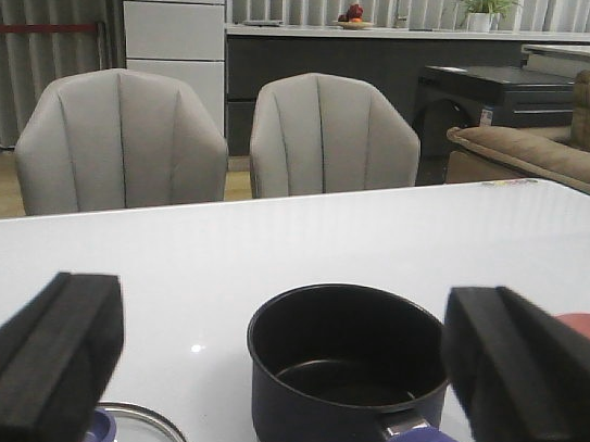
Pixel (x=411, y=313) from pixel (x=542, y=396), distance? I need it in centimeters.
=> About 41.3 centimeters, straight-line.
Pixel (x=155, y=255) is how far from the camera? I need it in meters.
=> Pixel (x=155, y=255) sits about 0.754 meters away.
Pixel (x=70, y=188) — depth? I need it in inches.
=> About 49.9 inches.
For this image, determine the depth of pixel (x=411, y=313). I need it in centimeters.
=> Pixel (x=411, y=313) sits about 48.3 centimeters away.
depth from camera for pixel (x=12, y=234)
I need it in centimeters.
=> It's 79.5 centimeters away.
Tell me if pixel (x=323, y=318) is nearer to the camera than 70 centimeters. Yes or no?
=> Yes.
